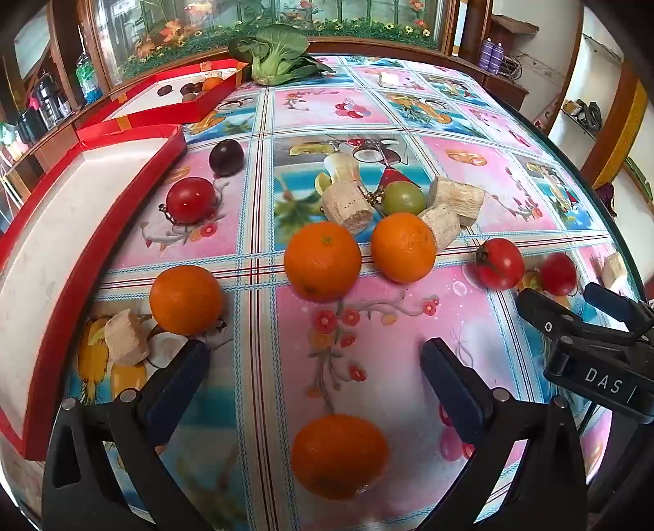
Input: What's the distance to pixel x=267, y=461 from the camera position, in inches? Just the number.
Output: 3.3
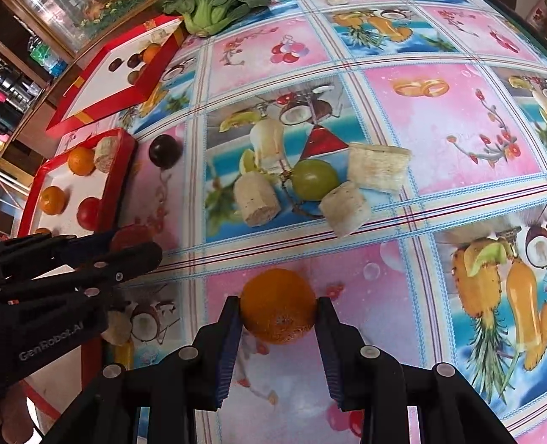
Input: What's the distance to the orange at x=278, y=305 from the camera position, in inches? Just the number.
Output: 4.0
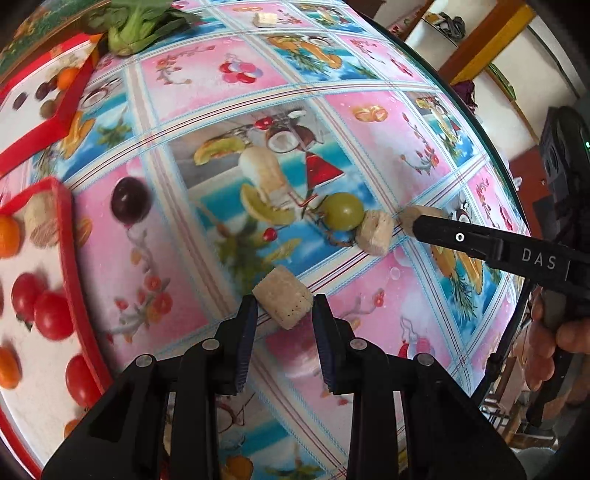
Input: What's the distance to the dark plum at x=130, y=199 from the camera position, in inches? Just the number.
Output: 4.1
